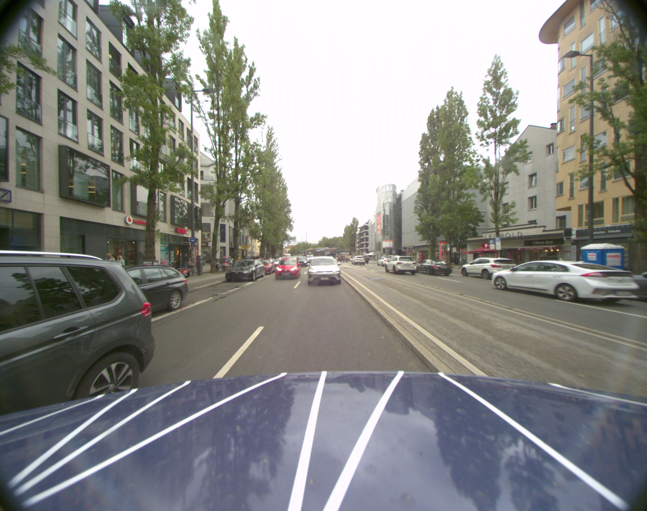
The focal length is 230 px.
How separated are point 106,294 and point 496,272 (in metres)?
19.3

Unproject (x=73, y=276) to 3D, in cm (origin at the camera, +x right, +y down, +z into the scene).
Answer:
(-244, 18, 220)

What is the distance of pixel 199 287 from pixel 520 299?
49.2ft

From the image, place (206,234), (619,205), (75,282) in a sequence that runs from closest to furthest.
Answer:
(75,282) < (619,205) < (206,234)

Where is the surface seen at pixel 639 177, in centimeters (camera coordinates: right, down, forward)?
(1706, -437, 1230)

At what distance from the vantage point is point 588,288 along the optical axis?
7284mm

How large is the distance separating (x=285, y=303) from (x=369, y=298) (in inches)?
121

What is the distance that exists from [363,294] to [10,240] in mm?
17086

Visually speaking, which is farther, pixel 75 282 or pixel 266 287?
pixel 266 287

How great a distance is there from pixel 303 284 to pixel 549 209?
118ft

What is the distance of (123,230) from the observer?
18.8 m

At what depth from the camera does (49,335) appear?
1877mm

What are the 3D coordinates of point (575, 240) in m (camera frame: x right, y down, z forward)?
(23.01, -1.60, 20.86)

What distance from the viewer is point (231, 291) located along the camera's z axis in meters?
11.6

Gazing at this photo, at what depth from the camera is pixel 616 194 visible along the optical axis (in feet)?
58.7

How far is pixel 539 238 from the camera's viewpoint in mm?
28502

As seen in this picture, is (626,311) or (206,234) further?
(206,234)

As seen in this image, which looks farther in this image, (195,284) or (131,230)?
(131,230)

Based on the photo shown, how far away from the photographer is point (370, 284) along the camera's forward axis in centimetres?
1205

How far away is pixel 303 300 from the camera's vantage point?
28.5 ft

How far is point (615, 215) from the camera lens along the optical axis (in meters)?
18.2

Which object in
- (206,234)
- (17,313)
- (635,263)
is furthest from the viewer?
(206,234)

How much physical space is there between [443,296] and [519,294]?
433 centimetres
